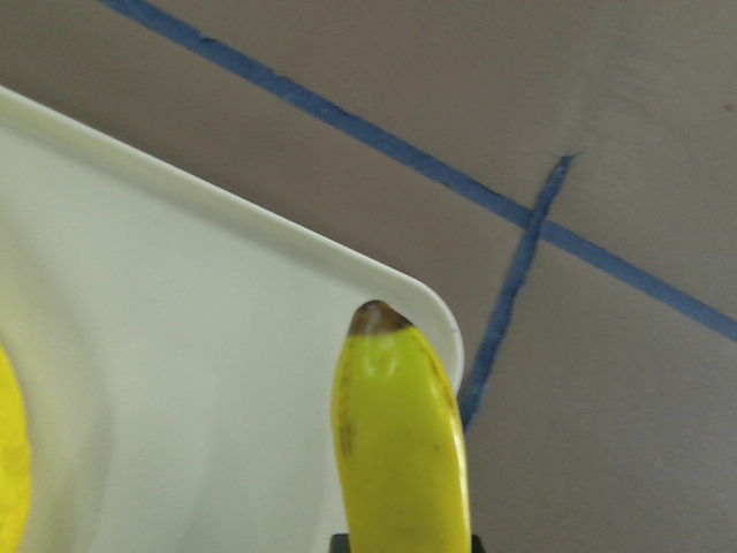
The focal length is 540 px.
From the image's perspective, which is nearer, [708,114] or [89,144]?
[89,144]

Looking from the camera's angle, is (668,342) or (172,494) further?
(668,342)

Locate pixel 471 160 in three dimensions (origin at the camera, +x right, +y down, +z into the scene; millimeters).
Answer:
(45, -52, 235)

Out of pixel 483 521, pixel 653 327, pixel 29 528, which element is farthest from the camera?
pixel 653 327

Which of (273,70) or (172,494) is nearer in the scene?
(172,494)

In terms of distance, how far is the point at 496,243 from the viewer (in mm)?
234

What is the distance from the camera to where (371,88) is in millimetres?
230

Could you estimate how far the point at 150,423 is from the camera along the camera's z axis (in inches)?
7.91

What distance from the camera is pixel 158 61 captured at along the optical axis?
0.703 feet

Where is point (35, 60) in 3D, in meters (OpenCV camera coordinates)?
(-0.129, -0.085, 0.205)

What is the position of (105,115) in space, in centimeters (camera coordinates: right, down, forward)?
(-10.3, -6.4, 20.8)

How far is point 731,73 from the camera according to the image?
0.859 feet

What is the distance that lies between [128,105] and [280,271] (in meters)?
0.09

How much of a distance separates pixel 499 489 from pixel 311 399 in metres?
0.09

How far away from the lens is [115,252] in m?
0.20

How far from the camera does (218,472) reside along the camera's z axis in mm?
204

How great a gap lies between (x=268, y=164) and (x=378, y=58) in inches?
2.64

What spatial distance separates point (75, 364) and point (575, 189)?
0.22m

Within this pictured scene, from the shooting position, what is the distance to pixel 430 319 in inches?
8.79

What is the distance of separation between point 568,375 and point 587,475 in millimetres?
44

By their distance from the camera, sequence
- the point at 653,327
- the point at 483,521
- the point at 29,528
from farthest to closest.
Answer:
the point at 653,327 → the point at 483,521 → the point at 29,528

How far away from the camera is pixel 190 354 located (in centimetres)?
20.6

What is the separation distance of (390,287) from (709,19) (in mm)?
211
